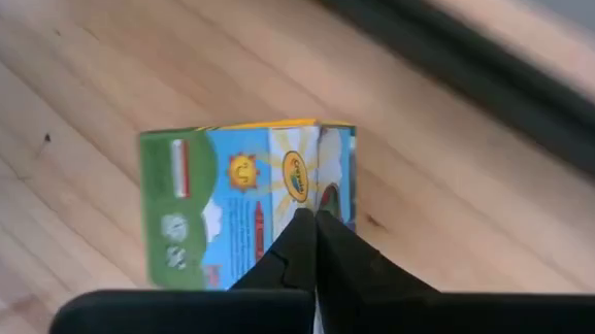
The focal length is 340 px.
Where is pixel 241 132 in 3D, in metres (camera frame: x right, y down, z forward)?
(-0.022, -0.014, 0.130)

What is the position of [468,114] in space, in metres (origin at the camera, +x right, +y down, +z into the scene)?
(0.069, -0.021, 0.137)

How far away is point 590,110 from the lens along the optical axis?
12.2 centimetres

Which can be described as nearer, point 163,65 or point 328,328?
point 328,328

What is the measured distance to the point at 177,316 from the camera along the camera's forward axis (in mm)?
34

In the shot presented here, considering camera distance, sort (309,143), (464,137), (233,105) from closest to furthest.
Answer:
(309,143), (464,137), (233,105)

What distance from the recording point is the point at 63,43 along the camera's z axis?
0.616ft

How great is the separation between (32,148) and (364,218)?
0.681 feet

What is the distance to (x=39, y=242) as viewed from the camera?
0.689 ft

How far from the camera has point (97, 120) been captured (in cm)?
18.7

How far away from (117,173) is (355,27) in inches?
5.91

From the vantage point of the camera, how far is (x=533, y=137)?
0.13 metres

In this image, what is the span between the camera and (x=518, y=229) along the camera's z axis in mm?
136

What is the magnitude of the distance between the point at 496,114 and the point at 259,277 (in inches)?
4.72

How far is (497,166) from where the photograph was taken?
0.14m

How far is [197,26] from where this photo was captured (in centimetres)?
16.4

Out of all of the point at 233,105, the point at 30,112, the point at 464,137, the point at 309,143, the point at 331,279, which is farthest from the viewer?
the point at 30,112

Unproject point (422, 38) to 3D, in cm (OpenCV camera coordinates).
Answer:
(5.0, -5.2, 13.6)

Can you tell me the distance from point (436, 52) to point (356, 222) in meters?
0.08

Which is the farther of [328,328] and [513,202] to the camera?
[513,202]

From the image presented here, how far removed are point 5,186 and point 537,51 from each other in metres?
0.30

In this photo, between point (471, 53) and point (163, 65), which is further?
point (163, 65)

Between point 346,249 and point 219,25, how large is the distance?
0.434ft
